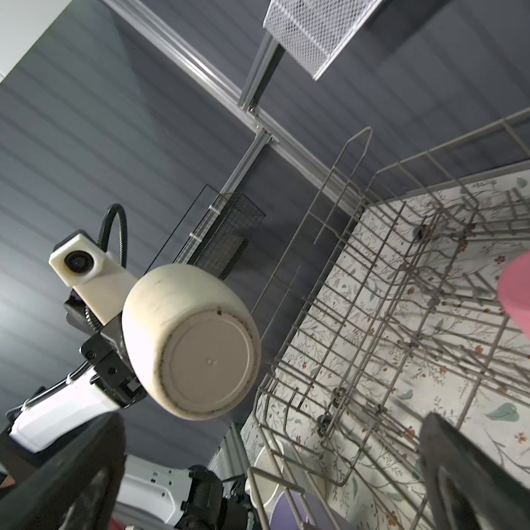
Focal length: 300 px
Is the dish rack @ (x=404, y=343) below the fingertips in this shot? No.
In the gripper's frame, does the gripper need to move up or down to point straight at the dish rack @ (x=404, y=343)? Move the gripper down.
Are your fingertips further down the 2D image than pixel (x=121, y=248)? Yes.
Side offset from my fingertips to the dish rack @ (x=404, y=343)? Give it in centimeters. Estimate: 19.6 centimeters right.
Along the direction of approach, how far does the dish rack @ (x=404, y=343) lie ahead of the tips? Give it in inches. Roughly 10.6 inches ahead of the tips.
